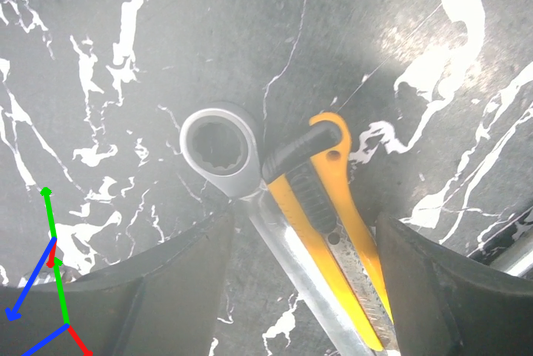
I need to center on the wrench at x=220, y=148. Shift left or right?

Left

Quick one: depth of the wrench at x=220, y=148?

0.141m

